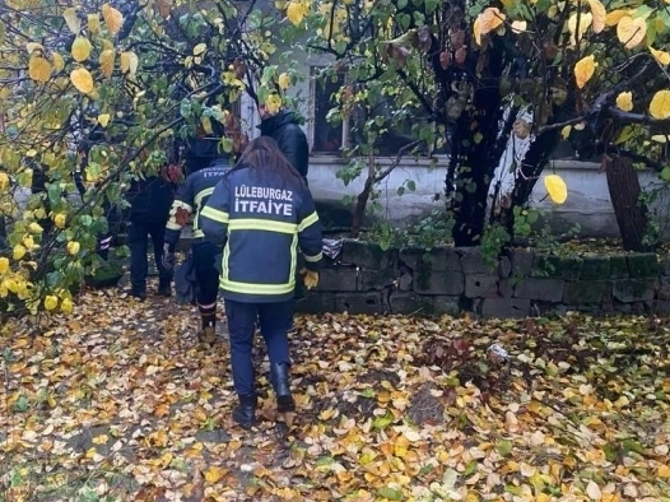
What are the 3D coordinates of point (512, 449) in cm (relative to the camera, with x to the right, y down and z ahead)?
(98, 110, 382)

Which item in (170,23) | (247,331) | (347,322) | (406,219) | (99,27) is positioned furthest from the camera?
(406,219)

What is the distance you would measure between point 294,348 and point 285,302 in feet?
4.14

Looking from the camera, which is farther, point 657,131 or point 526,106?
point 526,106

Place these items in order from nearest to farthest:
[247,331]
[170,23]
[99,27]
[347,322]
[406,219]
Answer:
[99,27], [247,331], [170,23], [347,322], [406,219]

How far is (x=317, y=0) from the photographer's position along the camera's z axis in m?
5.29

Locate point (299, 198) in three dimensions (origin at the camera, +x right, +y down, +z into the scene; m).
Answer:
(-0.21, -0.31, 4.00)

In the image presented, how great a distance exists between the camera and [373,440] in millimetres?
3904

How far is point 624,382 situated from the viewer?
4769mm

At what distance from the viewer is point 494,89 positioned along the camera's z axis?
545 cm

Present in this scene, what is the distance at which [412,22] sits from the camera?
4601mm

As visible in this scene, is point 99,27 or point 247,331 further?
point 247,331

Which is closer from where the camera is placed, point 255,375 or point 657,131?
point 657,131

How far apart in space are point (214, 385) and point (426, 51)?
2661 mm

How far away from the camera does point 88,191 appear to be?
161 inches

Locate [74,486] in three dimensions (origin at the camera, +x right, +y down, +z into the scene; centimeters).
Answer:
(-130, 117, 327)

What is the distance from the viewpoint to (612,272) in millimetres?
6119

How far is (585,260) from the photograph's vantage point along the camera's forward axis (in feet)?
19.8

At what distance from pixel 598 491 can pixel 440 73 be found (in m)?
3.23

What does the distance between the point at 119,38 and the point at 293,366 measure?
8.18ft

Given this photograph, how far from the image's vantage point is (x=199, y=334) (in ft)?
17.7

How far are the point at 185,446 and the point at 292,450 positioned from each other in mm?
620

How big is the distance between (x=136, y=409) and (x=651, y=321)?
4.37 metres
